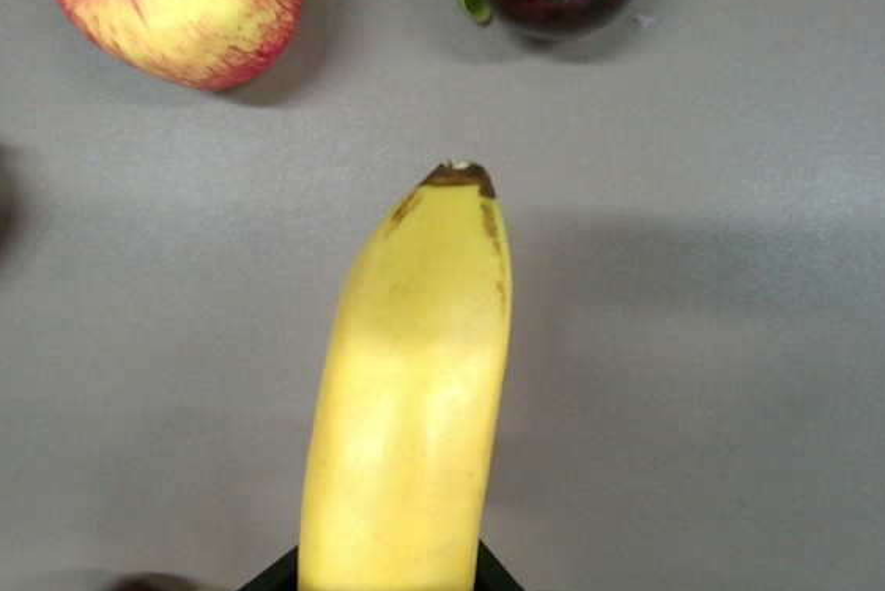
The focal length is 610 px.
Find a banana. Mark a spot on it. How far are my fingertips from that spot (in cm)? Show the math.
Where the fingertips would meet: at (393, 581), depth ~ 16.4 cm
Banana: at (397, 473), depth ~ 11.0 cm
Forward = object depth - fingertip depth = 11.0 - 16.4 = -5.4 cm
Right of the fingertips ~ 0.4 cm
Down from the fingertips ~ -4.0 cm
Total distance = sqrt(forward**2 + right**2 + down**2) = sqrt((-5.4)**2 + 0.4**2 + (-4.0)**2) = 6.7 cm
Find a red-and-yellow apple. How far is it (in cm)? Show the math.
Location: (200, 27)
Opposite edges: (77, 27), (295, 27)
Span in the image = 295 - 77 = 218 px
Physical span ~ 6.3 cm
Distance = focal length * physical span / span in the image = 610 * 6.3 / 218 = 17.6 cm
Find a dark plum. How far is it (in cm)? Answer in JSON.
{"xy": [547, 0], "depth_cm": 17.5}
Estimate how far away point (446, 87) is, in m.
0.222
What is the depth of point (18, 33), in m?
0.229
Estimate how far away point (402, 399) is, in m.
0.110
